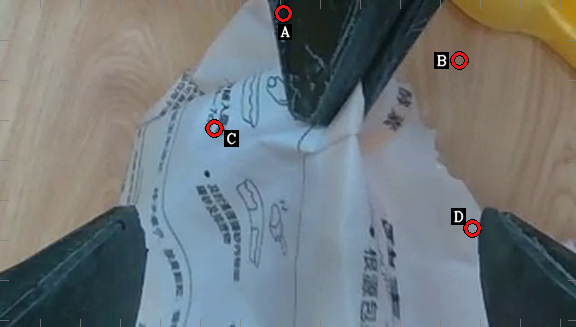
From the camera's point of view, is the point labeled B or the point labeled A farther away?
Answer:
point labeled B
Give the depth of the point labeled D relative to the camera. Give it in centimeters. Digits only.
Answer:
19.5
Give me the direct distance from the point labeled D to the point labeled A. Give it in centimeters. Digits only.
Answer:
8.0
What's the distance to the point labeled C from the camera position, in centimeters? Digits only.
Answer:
18.9
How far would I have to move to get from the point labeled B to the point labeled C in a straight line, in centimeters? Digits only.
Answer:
17.9
